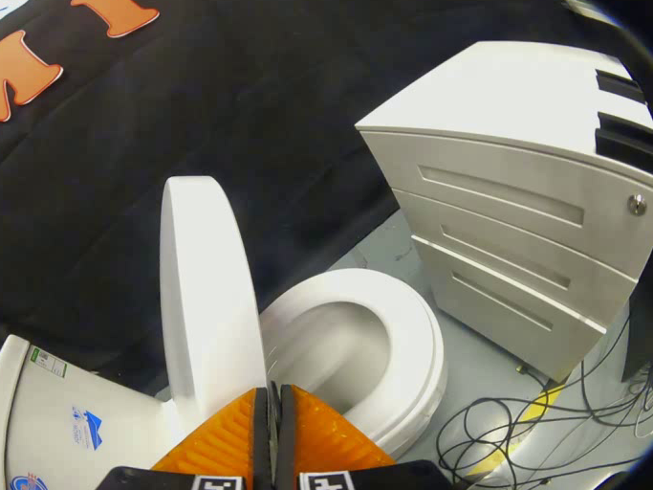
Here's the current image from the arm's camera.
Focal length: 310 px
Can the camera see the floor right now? yes
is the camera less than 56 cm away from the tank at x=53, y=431 yes
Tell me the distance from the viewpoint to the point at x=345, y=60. Approximately 96.3 cm.
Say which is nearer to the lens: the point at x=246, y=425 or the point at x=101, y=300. The point at x=246, y=425.
